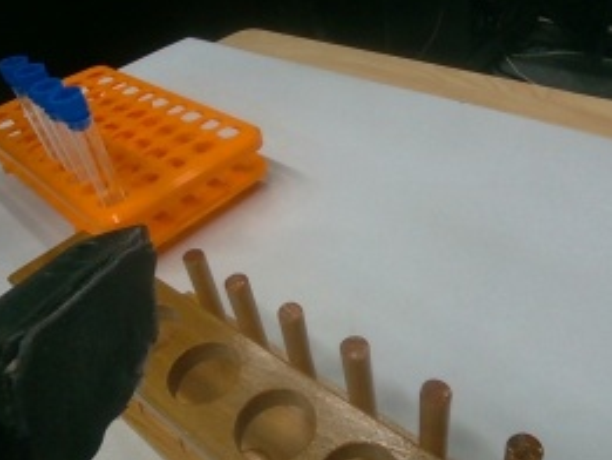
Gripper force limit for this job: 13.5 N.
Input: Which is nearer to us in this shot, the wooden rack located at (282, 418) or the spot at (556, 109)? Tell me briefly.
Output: The wooden rack located at (282, 418) is closest.
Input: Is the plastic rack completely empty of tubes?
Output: No, it holds some tubes.
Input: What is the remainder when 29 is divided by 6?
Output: The remainder is 5.
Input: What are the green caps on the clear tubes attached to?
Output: The caps are blue, not green; they're on the tubes' tops.
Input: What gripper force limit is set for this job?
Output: The gripper force limit is set to 13.5 N.
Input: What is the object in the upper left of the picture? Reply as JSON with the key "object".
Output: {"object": "orange test tube rack"}
